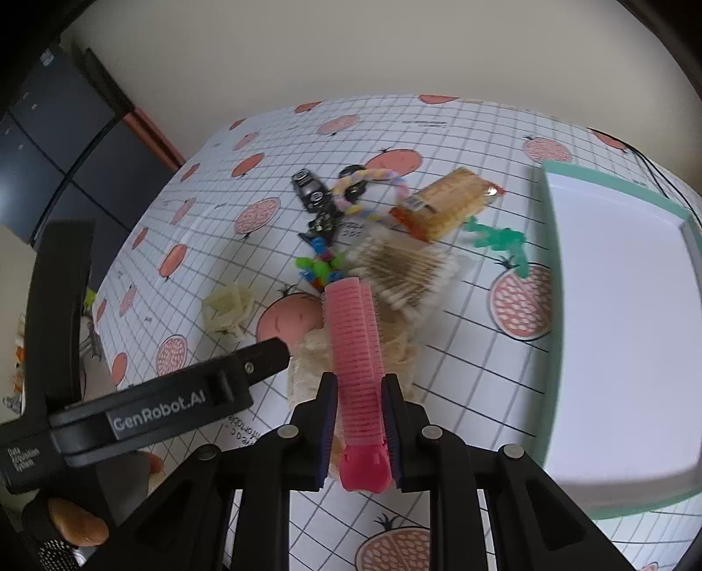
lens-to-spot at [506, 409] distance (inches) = 6.0
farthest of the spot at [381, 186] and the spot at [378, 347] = spot at [381, 186]
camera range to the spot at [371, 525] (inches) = 5.7
